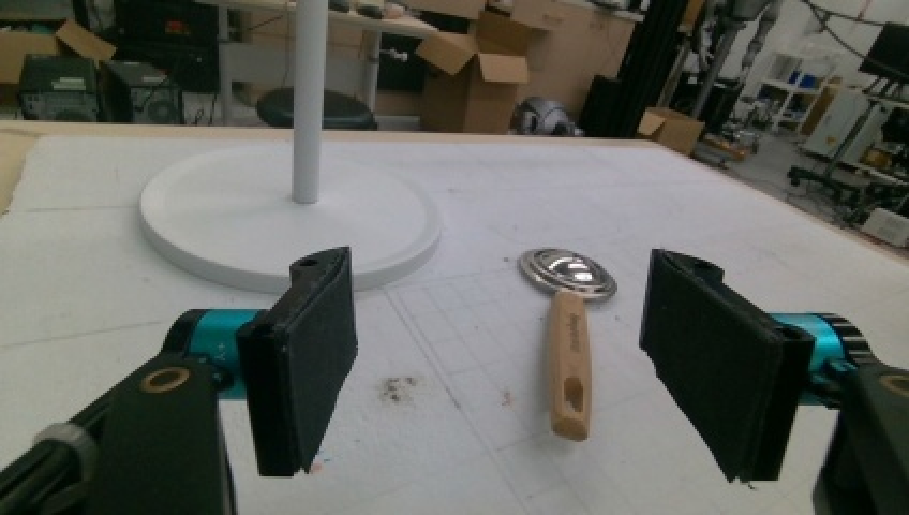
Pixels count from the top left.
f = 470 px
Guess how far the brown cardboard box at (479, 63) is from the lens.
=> Around 7.3 feet.
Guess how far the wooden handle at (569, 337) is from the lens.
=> Around 0.8 feet.
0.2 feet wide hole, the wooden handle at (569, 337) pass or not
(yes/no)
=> Yes.
